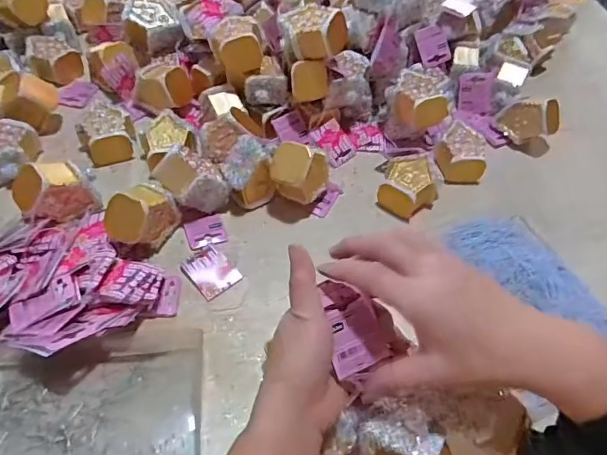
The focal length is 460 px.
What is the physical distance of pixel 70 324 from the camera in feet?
1.419

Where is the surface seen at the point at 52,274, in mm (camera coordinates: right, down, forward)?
(-245, 46, 459)

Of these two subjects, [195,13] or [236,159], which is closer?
[236,159]

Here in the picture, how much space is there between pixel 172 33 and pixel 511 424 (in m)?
0.666

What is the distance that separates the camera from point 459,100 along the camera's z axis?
713 millimetres

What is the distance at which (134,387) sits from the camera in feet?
1.474

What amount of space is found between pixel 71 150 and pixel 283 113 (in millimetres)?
293

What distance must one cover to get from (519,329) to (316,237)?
0.307 metres

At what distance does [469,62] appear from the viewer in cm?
70.3

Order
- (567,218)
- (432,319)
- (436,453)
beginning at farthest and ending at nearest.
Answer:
(567,218), (436,453), (432,319)

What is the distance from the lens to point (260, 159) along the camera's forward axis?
531 mm

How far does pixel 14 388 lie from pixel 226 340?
0.197 metres

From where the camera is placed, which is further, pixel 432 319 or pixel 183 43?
pixel 183 43

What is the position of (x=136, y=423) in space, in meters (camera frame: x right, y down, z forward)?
(-0.152, 0.177, 0.429)

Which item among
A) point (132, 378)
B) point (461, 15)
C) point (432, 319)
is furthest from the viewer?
point (461, 15)

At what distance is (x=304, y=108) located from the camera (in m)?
0.645

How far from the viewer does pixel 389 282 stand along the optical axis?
11.79 inches

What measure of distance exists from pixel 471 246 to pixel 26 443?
48.2 cm

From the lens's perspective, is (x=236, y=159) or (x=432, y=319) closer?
(x=432, y=319)

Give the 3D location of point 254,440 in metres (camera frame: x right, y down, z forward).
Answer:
(-0.031, 0.133, 0.294)

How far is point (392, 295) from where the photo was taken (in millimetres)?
294

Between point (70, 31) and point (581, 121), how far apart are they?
32.40 inches

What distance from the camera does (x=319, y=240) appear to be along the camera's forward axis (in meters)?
0.555
